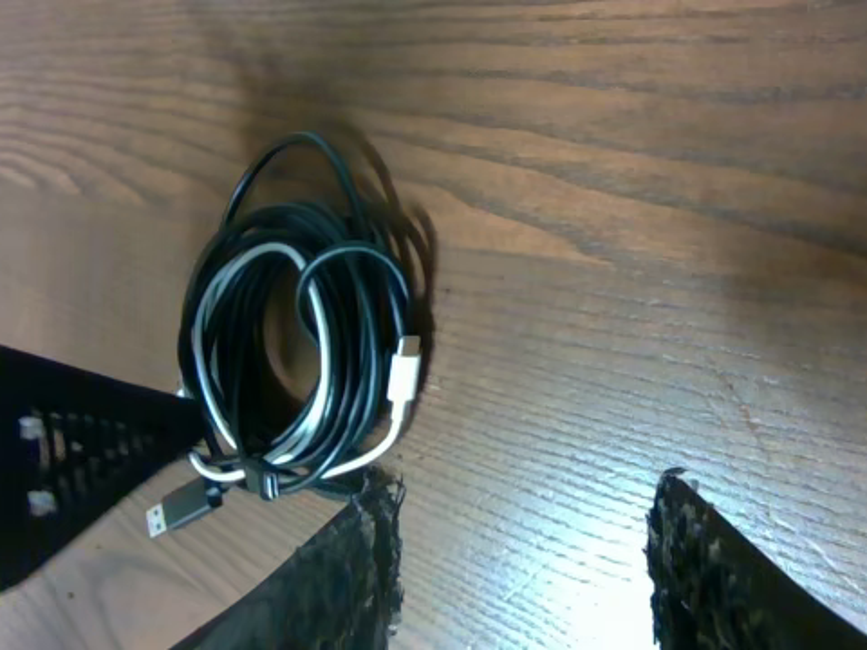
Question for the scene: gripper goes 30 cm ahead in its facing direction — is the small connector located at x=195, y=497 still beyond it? nope
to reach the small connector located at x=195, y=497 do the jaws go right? nope
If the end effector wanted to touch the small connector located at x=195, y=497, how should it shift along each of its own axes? left by 14.1 cm, down by 10.7 cm and forward by 12.9 cm
